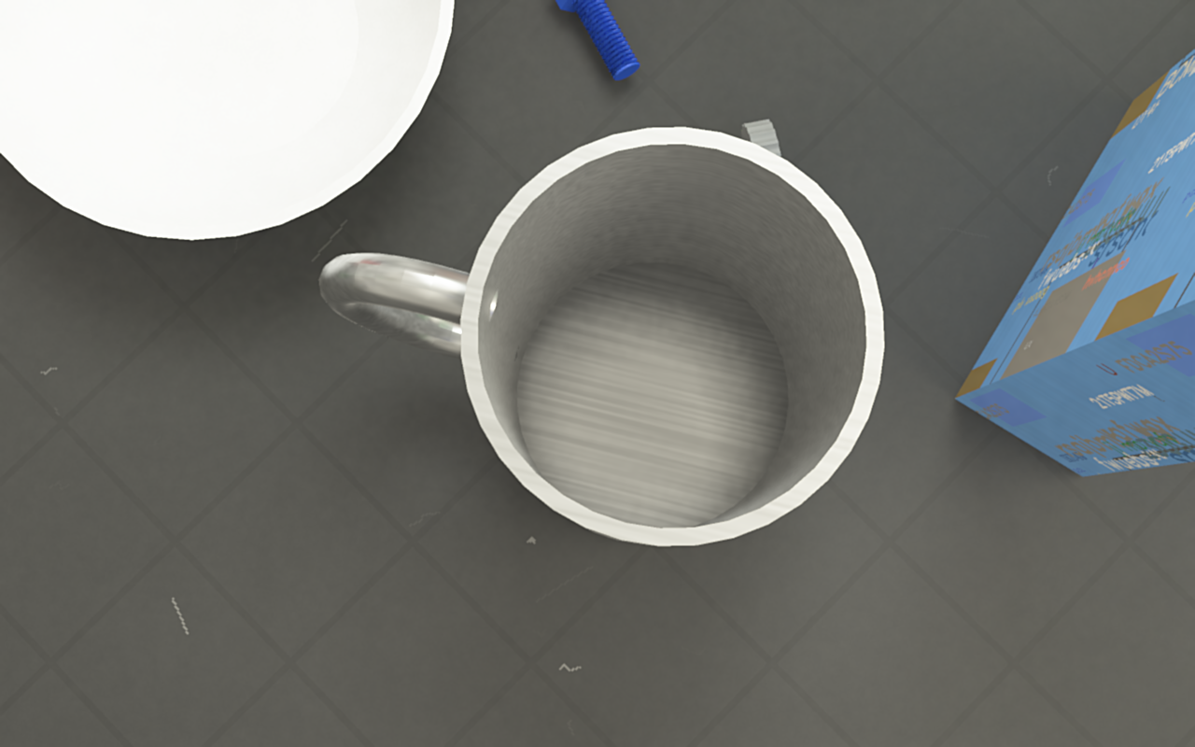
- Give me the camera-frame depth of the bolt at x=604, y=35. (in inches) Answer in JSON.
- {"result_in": 13.6}
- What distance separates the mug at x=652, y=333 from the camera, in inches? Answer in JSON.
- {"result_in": 13.5}
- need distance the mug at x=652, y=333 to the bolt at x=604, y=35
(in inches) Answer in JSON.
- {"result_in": 3.1}
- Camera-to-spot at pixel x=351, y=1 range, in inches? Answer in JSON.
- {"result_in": 13.9}
